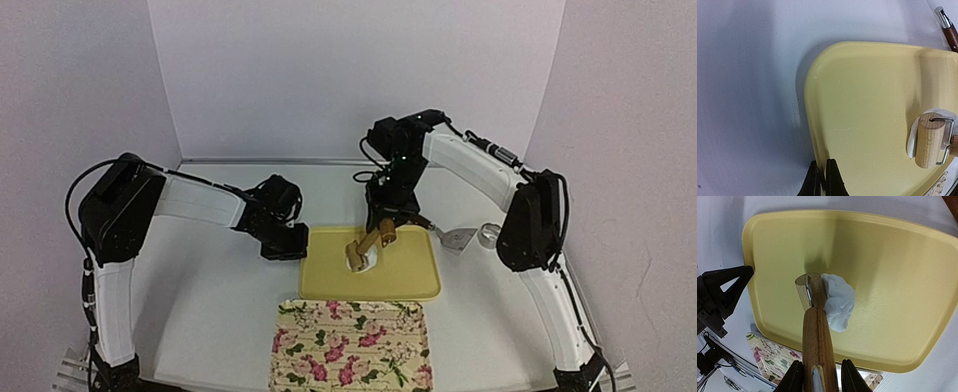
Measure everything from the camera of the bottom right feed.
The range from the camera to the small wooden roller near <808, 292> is 139 mm.
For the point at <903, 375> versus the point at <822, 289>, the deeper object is the point at <903, 375>.
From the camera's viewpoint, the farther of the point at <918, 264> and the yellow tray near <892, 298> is the yellow tray near <892, 298>.
